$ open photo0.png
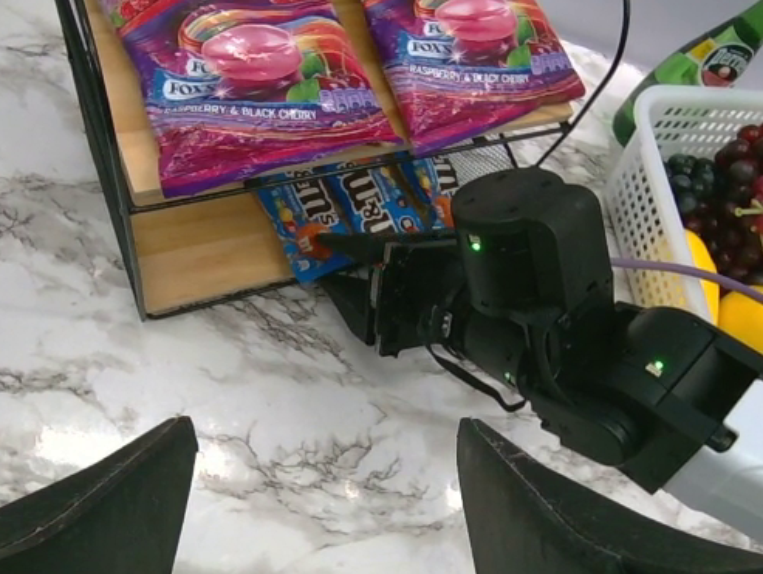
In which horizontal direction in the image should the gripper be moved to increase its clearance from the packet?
right
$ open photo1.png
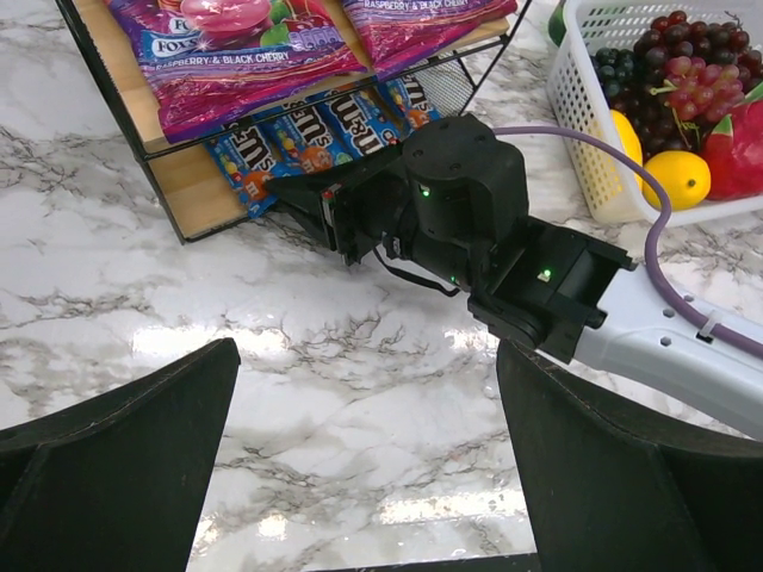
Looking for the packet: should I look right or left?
left
